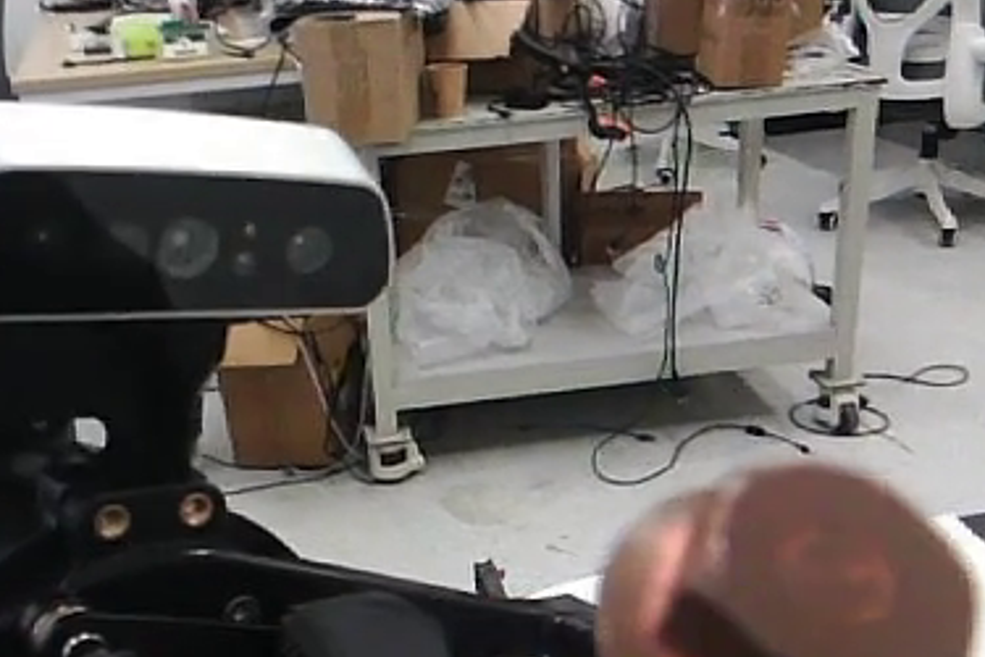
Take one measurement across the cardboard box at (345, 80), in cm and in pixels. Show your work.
Actual size ~ 18.5 cm
Opposite edges: (303, 80), (418, 80)
Size in the image = 418 - 303 = 115 px
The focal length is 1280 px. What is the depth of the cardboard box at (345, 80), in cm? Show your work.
Distance = focal length * actual size / size in the image = 1280 * 18.5 / 115 = 205.9 cm
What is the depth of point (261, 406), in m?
2.492
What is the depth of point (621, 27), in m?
2.299
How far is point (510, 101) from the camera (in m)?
2.227
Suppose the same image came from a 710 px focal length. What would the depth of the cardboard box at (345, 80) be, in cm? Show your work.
Distance = focal length * actual size / size in the image = 710 * 18.5 / 115 = 114.2 cm
